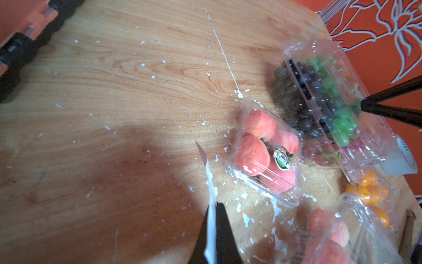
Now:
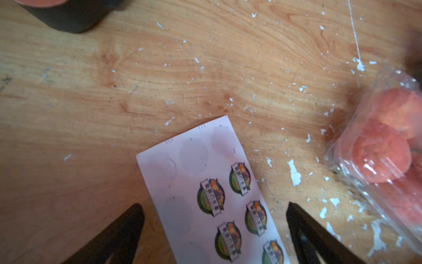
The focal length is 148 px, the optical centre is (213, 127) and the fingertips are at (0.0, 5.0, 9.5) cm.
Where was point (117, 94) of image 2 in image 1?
[20, 189]
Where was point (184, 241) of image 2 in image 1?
out of view
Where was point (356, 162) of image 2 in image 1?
[241, 168]
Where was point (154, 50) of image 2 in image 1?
[58, 131]
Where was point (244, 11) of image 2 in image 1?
[144, 75]
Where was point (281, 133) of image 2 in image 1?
[195, 162]
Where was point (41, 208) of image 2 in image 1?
out of view
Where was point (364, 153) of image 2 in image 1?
[245, 159]
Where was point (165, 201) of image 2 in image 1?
out of view
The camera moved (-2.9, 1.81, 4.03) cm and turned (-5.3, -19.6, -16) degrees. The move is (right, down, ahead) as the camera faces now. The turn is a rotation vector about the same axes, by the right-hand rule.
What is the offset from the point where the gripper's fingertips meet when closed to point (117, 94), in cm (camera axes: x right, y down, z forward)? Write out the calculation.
Match in image 1: (20, 189)
Lens distortion: small, but non-square pixels can throw off triangulation
Depth by eye: about 10.6 cm
Right of the camera: about -6.9 cm
Down from the camera: about -2.2 cm
From the fingertips = (right, down, depth) - fingertips = (-6.9, -2.2, 10.6) - (0.0, 5.0, 9.5) = (-6.9, -7.2, 1.1) cm
Between the fingers? no
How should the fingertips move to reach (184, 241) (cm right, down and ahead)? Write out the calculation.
Match in image 1: out of view, so can't triangulate
Depth by eye: about 9.9 cm
Right of the camera: about -2.0 cm
Down from the camera: about 7.2 cm
From the fingertips = (right, down, depth) - fingertips = (-2.0, 7.2, 9.9) - (0.0, 5.0, 9.5) = (-2.0, 2.2, 0.4) cm
Between the fingers? no
